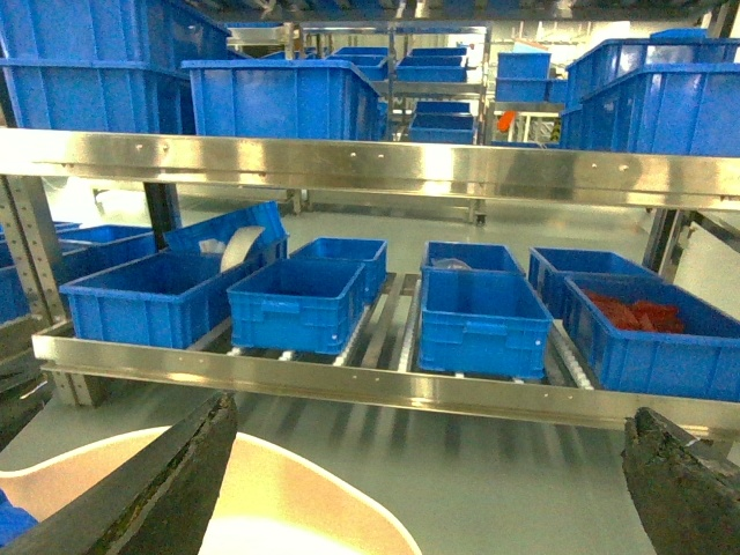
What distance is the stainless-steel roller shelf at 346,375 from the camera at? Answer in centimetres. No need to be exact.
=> 120
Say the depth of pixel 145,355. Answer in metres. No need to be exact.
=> 1.28
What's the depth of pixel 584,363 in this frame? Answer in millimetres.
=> 1258
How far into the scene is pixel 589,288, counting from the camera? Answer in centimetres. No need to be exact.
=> 149
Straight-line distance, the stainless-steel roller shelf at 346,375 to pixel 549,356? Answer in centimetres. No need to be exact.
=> 54
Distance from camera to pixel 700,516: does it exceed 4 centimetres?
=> yes
